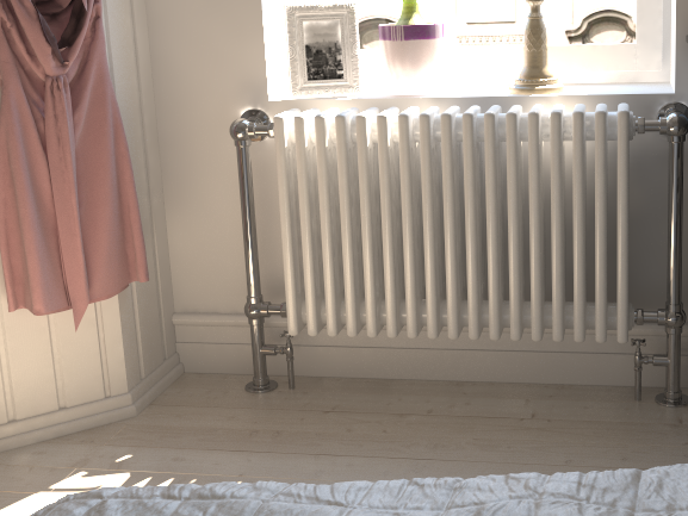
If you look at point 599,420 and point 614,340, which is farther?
point 614,340

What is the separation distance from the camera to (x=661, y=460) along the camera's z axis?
6.85 feet

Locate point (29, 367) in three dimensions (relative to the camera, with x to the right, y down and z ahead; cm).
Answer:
(-68, 24, 237)

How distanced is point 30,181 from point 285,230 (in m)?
0.56

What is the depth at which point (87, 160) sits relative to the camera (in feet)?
7.64

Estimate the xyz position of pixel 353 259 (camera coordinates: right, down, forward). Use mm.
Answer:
(23, 2, 2412)

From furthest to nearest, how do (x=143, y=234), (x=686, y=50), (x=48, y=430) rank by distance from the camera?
(x=143, y=234) > (x=48, y=430) > (x=686, y=50)

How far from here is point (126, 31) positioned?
2457 mm

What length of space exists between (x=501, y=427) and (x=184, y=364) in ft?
2.90

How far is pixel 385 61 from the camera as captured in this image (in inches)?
98.1

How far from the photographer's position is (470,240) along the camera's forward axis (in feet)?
7.61

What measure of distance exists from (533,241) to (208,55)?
90 cm

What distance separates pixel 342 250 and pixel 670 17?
0.98 metres

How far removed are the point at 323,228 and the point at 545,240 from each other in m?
0.52

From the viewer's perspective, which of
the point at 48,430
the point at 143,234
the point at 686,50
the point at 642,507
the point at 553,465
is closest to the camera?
the point at 642,507

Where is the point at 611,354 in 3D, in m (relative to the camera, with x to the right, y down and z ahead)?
(0.63, 0.23, 2.46)

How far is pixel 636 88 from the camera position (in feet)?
7.91

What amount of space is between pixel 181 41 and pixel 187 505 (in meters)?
1.77

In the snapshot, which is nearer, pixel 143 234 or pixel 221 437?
pixel 221 437

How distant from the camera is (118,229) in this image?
2387 millimetres

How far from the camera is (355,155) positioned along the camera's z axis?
7.96 feet

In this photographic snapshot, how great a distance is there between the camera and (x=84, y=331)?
2.42 metres

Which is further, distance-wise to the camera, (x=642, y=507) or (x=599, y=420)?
(x=599, y=420)
